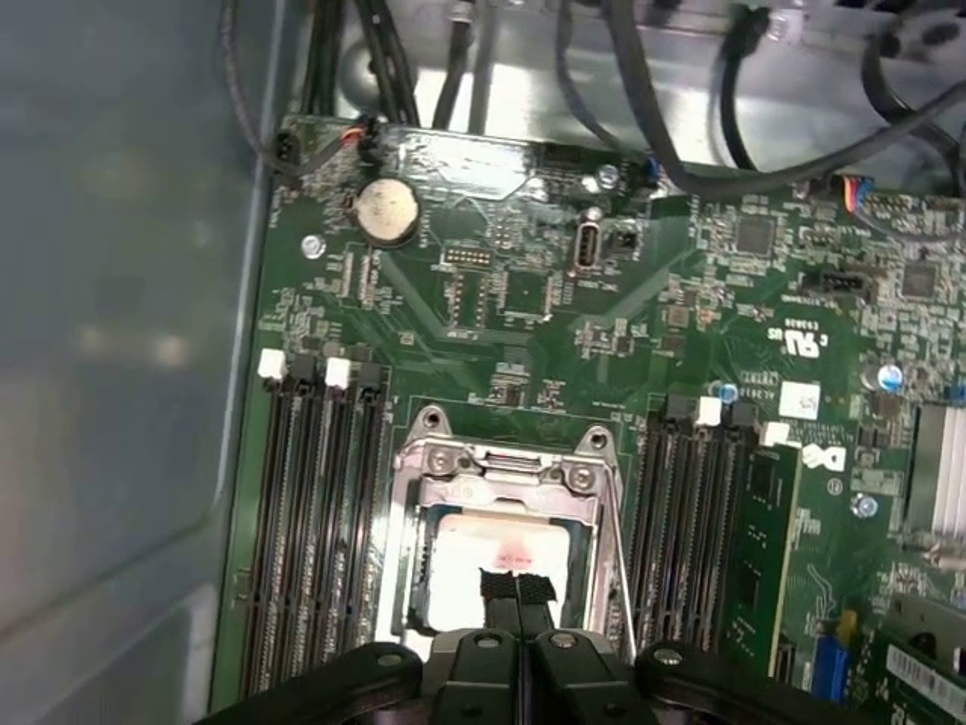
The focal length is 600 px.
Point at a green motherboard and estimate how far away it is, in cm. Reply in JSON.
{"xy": [756, 346], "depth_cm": 20.2}
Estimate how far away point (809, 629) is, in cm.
20.3
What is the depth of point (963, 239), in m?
0.202
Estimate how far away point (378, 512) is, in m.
0.200
